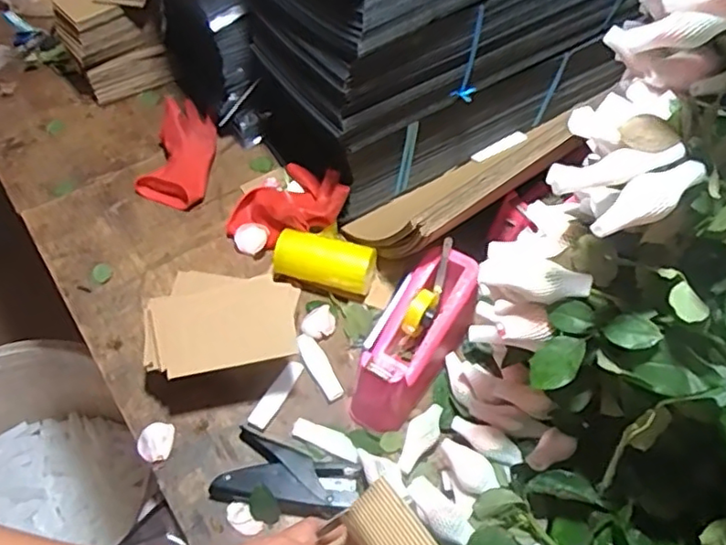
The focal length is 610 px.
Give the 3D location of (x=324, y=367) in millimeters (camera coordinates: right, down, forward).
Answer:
(-46, 112, 726)

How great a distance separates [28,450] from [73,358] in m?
0.271

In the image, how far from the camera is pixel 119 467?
1.363 meters

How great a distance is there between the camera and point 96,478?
53.00 inches

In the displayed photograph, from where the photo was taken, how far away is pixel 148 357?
67.4 centimetres

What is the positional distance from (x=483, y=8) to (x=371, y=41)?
0.164 metres

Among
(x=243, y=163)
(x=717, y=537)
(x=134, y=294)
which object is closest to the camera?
(x=717, y=537)

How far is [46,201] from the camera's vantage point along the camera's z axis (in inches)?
35.24

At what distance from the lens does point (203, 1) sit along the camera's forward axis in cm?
74.4

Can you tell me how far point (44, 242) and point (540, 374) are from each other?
2.257 ft

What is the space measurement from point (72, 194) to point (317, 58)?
453mm

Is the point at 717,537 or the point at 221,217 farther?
the point at 221,217

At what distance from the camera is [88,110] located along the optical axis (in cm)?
101.5

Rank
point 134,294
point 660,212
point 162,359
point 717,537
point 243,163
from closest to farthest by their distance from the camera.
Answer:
point 660,212
point 717,537
point 162,359
point 134,294
point 243,163

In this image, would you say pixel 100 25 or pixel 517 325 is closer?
pixel 517 325

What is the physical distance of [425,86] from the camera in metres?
0.732

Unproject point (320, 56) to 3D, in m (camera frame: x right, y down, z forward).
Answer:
(-0.047, -0.239, 0.678)

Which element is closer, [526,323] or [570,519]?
[526,323]

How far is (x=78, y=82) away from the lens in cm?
103.7

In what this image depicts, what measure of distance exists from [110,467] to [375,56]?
113.2cm

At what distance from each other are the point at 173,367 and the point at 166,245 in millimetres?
242

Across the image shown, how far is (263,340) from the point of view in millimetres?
662

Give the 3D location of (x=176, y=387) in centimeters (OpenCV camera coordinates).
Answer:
(-21.9, 13.5, 72.2)
